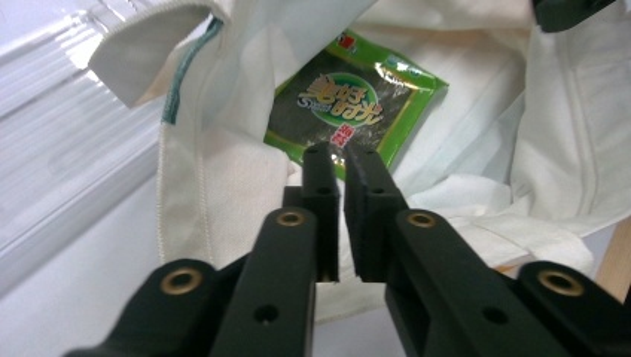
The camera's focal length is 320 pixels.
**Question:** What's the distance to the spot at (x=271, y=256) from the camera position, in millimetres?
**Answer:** From the lens, the spot at (x=271, y=256) is about 63 millimetres away.

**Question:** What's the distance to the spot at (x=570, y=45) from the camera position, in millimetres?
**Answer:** From the lens, the spot at (x=570, y=45) is about 202 millimetres away.

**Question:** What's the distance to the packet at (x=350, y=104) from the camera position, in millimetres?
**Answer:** From the lens, the packet at (x=350, y=104) is about 232 millimetres away.

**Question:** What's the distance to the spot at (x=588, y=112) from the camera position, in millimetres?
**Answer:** From the lens, the spot at (x=588, y=112) is about 190 millimetres away.

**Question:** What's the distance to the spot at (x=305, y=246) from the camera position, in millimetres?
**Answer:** From the lens, the spot at (x=305, y=246) is about 65 millimetres away.

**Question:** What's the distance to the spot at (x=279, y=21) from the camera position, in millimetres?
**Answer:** From the lens, the spot at (x=279, y=21) is about 185 millimetres away.

